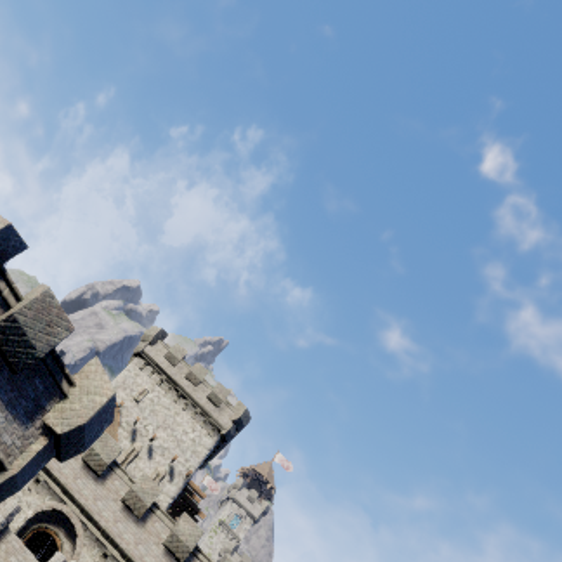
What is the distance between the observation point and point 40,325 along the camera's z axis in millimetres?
13559

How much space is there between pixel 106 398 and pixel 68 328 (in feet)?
6.87

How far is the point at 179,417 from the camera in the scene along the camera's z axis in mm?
48407

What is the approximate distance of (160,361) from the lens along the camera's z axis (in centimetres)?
4978

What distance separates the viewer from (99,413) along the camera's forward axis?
14.6 m

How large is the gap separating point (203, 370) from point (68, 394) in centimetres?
3672

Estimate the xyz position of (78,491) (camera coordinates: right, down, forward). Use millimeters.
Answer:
(-10889, 10938, 29885)

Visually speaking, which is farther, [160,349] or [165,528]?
[160,349]

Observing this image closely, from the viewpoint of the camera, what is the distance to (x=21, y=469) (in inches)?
518

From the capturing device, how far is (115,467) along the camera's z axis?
31.4 meters

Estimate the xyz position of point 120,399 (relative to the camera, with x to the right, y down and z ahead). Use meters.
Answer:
(-13.74, 9.75, 46.69)

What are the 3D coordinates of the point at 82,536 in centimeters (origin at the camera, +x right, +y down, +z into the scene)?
(-1033, 1276, 2914)

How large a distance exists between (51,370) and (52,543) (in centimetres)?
3034

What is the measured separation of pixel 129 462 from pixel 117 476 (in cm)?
1380

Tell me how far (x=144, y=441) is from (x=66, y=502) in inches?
649

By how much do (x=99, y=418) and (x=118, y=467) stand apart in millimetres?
18564

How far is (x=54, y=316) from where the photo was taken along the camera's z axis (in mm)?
13883

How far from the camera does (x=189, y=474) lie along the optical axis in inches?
1782

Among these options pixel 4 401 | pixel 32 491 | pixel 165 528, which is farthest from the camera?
pixel 165 528

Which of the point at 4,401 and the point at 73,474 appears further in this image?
the point at 73,474

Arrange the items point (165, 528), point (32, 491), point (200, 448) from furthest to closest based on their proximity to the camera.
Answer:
point (200, 448)
point (165, 528)
point (32, 491)

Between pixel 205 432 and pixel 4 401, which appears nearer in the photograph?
pixel 4 401

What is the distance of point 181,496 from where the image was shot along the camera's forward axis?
158 ft
